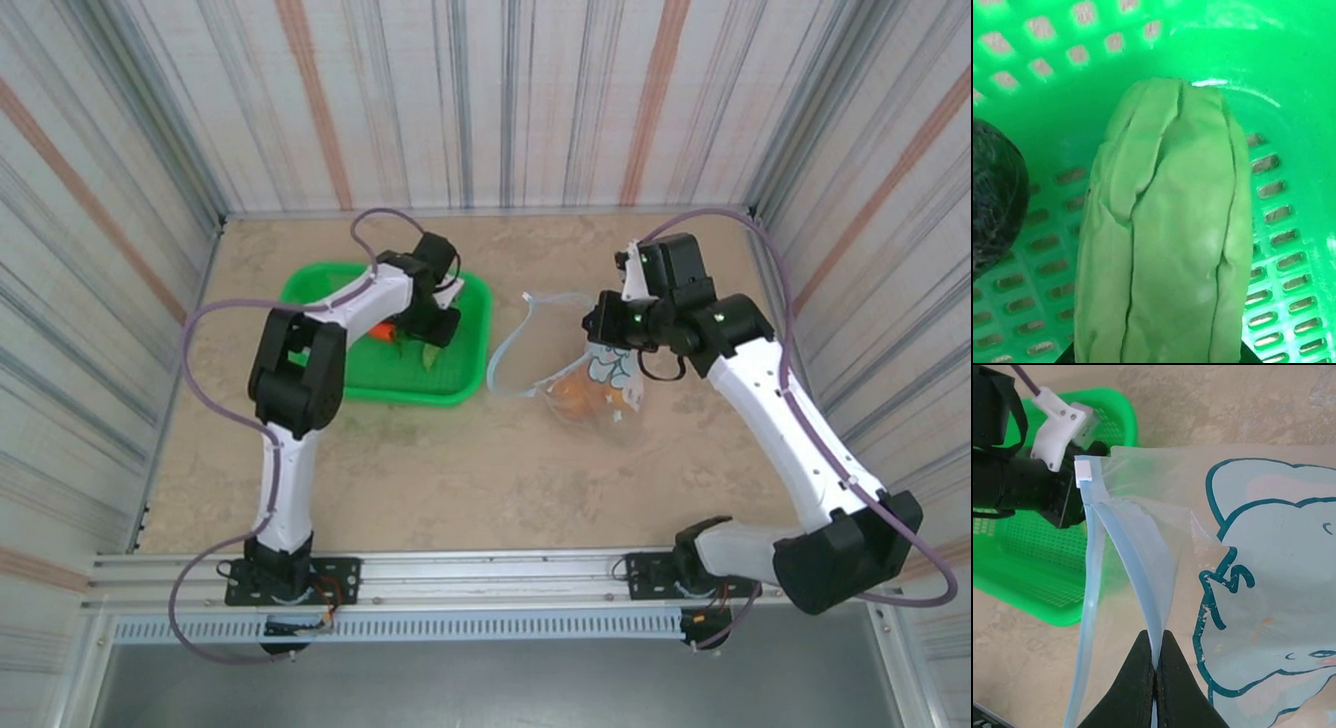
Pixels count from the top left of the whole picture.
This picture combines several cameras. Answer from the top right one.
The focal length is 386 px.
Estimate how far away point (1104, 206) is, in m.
0.07
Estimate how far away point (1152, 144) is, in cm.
6.5
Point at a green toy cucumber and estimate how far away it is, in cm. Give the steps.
Pixel: (1163, 283)
Opposite edges: (1077, 264), (1249, 279)
Apparent size = sqrt((1249 - 1077)**2 + (279 - 264)**2) = 173 px
Actual size ~ 3.2 cm
Distance from the camera = focal length * actual size / apparent size = 386 * 3.2 / 173 = 7.1 cm
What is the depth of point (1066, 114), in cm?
8.4
